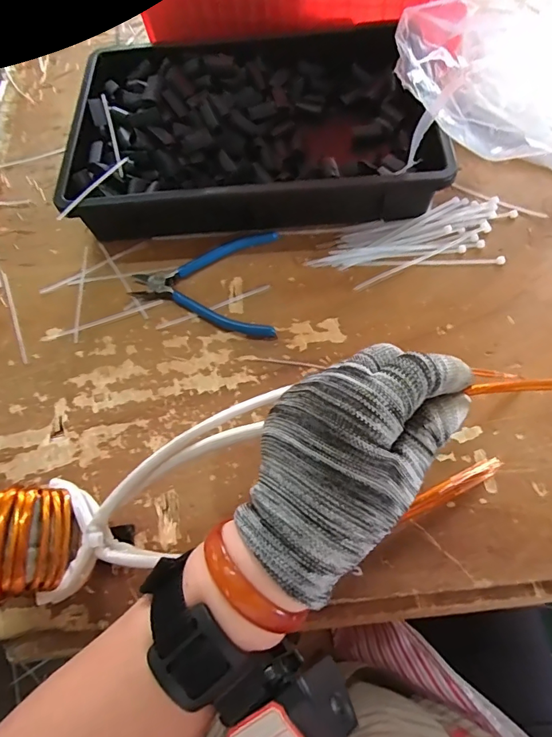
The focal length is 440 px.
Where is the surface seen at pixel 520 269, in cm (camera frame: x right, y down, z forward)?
(22.9, -9.3, 41.3)

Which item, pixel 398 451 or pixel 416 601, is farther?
pixel 416 601

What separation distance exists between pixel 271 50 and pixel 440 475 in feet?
1.617

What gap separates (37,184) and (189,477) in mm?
397

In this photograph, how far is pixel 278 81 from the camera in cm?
50.2

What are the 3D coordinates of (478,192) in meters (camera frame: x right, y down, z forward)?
(0.211, -0.183, 0.458)

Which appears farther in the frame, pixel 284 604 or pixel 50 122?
pixel 50 122

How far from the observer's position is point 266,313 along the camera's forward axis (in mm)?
416

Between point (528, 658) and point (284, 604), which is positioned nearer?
point (284, 604)

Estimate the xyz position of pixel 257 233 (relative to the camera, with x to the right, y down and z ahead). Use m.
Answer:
(-0.018, -0.138, 0.451)

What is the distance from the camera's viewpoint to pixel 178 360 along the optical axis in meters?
0.402

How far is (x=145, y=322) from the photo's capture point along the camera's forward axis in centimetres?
42.0

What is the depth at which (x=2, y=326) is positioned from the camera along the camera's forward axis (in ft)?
1.415

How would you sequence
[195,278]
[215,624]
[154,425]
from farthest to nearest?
[195,278] → [154,425] → [215,624]

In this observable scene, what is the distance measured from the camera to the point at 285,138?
0.493m

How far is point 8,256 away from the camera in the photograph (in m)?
0.467

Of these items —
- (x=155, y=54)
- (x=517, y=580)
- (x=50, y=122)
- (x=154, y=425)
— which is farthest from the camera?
(x=50, y=122)

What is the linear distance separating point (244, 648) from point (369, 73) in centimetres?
56.4

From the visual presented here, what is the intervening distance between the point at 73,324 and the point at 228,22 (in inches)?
16.24

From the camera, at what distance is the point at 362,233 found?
44.3cm

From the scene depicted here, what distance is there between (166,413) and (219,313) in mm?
105

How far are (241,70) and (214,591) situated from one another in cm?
52.7

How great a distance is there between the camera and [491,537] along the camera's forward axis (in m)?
0.321
